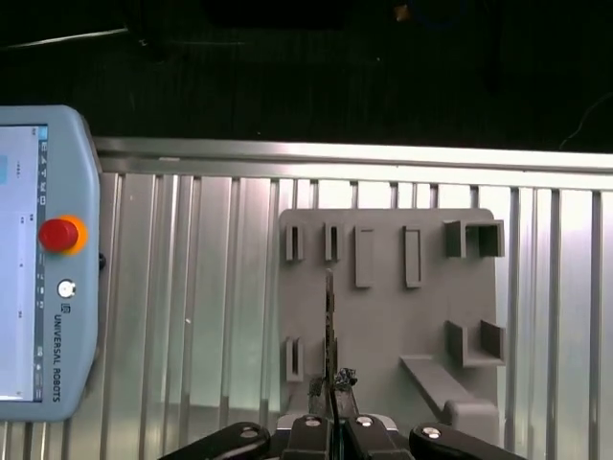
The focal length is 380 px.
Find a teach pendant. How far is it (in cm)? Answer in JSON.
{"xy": [44, 259], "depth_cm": 34.9}
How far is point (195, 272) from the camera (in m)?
0.38
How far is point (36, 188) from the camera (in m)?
0.35
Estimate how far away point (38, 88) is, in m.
1.19
